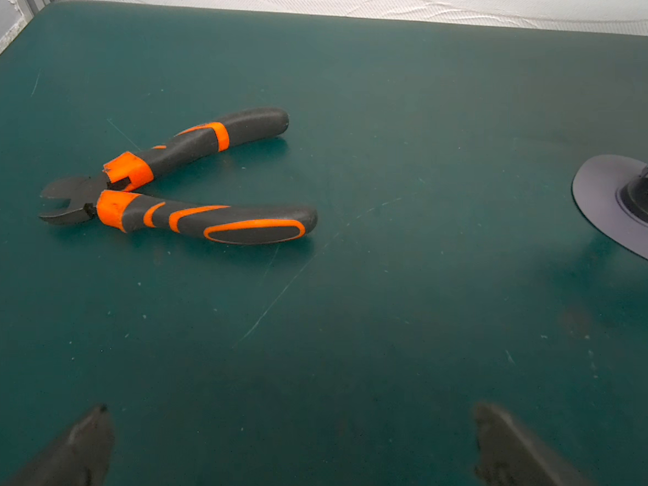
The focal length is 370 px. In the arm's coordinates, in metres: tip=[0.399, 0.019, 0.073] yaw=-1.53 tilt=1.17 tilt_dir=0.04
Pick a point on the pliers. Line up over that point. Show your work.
Pliers: pixel (103, 196)
Where the gripper would land: (288, 475)
Offset right in the image ≈ -0.101 m
Offset up in the image ≈ 0.117 m
Image right, in the arm's axes = (cos(yaw), sin(yaw)) = (cos(-1.53), sin(-1.53)) = (0.041, -0.999)
Image up, in the arm's axes = (-sin(yaw), cos(yaw)) = (0.999, 0.041)
Move = offset right * image right + offset up * image up = -0.101 * (0.041, -0.999) + 0.117 * (0.999, 0.041) = (0.113, 0.106) m
Goal = tip + move = (0.399, 0.019) + (0.113, 0.106) = (0.512, 0.125) m
Distance to move = sqrt(0.113^2 + 0.106^2) = 0.155 m
Lined up to begin with (within 0.02 m)? 0.155 >= 0.02, so no
